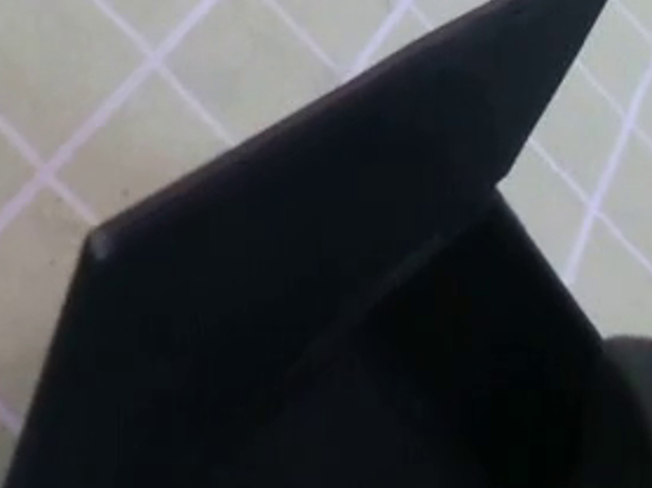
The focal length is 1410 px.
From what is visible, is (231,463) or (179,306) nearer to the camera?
(179,306)

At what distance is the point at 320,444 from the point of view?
29.0 centimetres

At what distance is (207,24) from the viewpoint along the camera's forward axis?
1.070 feet

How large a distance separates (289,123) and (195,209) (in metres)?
0.022

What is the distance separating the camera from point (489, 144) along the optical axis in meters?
0.277

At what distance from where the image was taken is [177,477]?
24.6 cm

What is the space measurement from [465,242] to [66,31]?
96mm

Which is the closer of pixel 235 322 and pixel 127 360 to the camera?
pixel 127 360

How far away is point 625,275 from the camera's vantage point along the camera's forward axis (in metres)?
0.401

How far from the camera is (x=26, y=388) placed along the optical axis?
25.1cm

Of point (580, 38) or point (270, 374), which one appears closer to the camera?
point (270, 374)

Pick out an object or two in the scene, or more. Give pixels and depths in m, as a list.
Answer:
- raised black lid (362,177): 0.222 m

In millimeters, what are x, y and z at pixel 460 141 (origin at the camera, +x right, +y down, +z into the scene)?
(24, -19, 259)

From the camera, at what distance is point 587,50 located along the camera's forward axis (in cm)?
44.2

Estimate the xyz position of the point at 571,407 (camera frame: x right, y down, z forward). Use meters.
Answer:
(0.051, 0.034, 0.310)

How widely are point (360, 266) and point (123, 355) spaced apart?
7.9 centimetres

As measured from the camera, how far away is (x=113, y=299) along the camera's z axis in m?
0.167

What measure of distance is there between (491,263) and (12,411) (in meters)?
0.109
